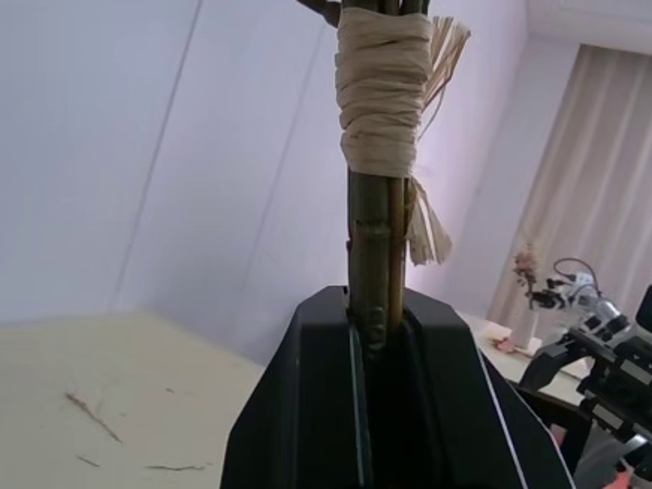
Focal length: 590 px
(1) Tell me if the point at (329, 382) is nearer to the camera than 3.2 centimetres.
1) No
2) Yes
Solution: 1) No
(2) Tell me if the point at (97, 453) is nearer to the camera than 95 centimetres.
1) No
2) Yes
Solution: 2) Yes
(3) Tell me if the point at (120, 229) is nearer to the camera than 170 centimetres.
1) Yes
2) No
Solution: 1) Yes
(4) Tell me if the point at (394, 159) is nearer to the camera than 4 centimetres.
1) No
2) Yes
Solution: 1) No
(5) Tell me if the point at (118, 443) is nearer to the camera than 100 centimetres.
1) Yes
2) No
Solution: 1) Yes
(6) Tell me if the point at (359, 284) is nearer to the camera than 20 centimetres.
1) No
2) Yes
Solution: 2) Yes
